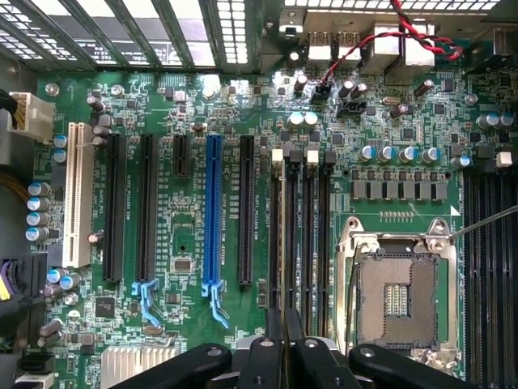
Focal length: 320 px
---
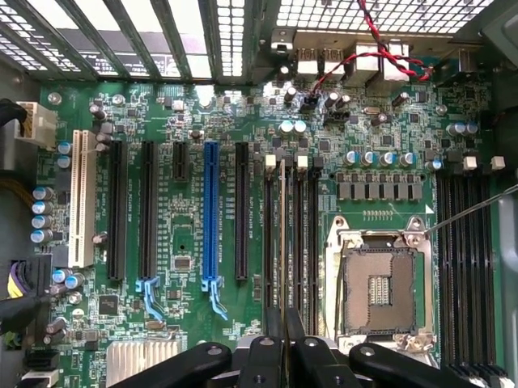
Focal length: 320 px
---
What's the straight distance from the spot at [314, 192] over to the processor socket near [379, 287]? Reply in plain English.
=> roughly 3.2 in
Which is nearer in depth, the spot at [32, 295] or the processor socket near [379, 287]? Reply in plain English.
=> The spot at [32, 295] sits closer.
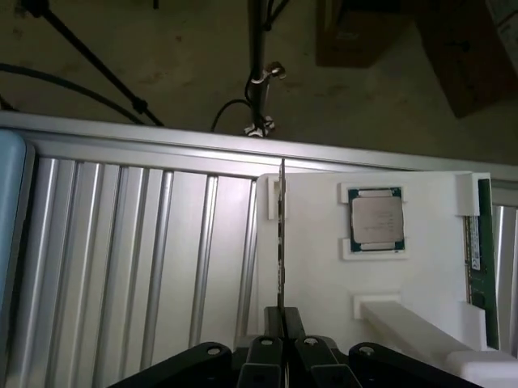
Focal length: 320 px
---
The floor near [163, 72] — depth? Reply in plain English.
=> It's roughly 44.9 in from the lens.
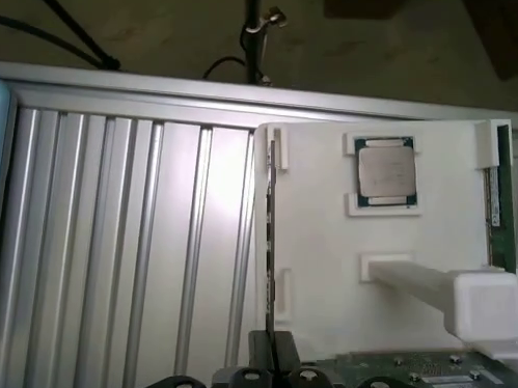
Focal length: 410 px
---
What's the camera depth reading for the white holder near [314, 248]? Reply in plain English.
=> It's roughly 12.6 in from the lens.
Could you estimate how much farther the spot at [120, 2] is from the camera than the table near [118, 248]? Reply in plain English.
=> That's about 34.0 in.
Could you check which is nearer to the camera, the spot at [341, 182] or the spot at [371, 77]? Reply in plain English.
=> The spot at [341, 182], by the look of it.
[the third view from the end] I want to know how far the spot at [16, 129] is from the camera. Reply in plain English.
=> It's about 7.3 in away.
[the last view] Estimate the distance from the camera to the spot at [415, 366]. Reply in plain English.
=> I'd say 11.3 in.
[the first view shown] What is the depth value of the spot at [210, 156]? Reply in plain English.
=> 7.7 in or so.
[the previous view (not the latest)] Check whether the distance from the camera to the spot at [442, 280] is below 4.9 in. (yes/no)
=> no
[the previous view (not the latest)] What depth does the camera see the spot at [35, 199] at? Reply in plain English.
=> It's about 11.0 in away.
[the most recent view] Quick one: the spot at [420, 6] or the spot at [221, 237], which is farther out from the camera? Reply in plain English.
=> The spot at [420, 6] is deeper.
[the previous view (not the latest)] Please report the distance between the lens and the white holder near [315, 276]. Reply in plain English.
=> Close to 10.6 in.
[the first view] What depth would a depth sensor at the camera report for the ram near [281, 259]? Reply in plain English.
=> About 7.8 in.
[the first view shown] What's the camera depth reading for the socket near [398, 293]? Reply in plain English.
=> 7.9 in, roughly.
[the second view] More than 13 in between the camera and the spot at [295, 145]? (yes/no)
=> no
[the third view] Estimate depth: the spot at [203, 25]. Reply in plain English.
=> 45.9 in or so.
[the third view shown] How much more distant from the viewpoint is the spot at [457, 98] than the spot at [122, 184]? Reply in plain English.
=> by 33.0 in
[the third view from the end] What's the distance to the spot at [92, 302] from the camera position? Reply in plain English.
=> 8.2 in or so.
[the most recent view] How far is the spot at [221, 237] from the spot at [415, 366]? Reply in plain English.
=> I get 6.6 in.
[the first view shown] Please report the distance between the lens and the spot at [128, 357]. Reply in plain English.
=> Estimated at 7.5 in.
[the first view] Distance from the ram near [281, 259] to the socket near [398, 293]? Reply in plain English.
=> About 3.0 in.
